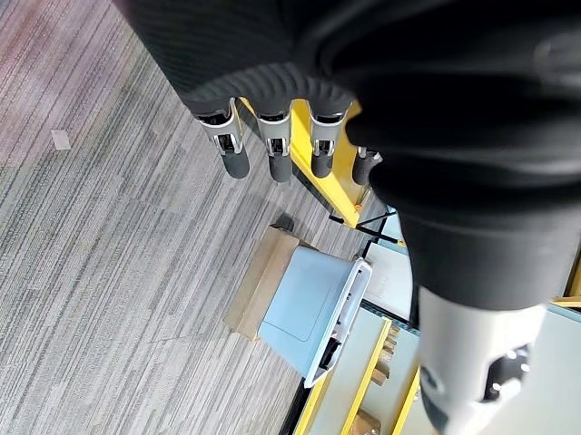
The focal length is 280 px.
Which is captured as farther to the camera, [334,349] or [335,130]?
[334,349]

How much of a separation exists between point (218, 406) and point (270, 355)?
0.367m

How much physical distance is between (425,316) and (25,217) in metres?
0.675

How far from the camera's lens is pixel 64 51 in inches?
17.96

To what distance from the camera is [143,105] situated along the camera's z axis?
23.02 inches

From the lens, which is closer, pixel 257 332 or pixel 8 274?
pixel 8 274

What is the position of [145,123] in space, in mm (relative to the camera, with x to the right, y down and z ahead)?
(-318, -232, 600)

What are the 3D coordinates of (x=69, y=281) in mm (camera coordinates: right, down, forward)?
(-476, 100, 597)

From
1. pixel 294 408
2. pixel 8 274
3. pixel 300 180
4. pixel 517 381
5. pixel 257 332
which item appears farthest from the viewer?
pixel 294 408

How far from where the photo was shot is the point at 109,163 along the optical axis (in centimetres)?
57.7

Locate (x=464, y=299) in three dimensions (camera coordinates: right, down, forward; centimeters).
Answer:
(3.7, 1.4, 6.3)

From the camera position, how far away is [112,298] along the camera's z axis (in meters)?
0.685

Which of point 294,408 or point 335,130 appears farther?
point 294,408

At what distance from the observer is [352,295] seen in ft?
3.988

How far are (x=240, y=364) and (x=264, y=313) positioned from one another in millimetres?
462

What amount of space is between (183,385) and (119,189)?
0.768m

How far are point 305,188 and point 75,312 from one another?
0.901m

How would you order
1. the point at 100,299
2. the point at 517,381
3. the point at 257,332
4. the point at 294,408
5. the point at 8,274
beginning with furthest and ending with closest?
the point at 294,408 > the point at 257,332 > the point at 100,299 > the point at 8,274 > the point at 517,381

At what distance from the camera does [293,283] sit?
1.021 metres

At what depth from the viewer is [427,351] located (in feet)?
0.251

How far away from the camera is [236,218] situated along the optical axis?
0.942 metres

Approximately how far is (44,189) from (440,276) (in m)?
0.668

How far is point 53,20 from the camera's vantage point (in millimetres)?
430
